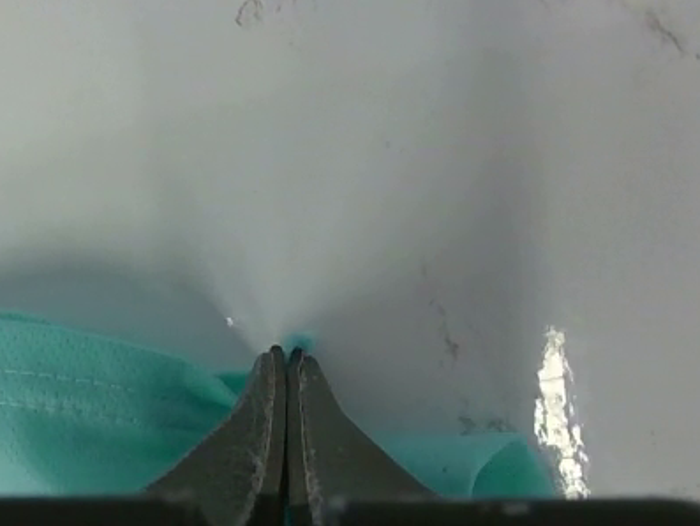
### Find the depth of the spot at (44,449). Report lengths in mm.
151 mm

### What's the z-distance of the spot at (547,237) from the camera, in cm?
14.1 cm

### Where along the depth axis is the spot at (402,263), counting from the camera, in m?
0.146 m

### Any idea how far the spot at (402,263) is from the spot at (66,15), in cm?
9.4 cm

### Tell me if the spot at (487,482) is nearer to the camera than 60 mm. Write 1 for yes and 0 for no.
0

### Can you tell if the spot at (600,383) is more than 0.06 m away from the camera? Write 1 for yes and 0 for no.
1

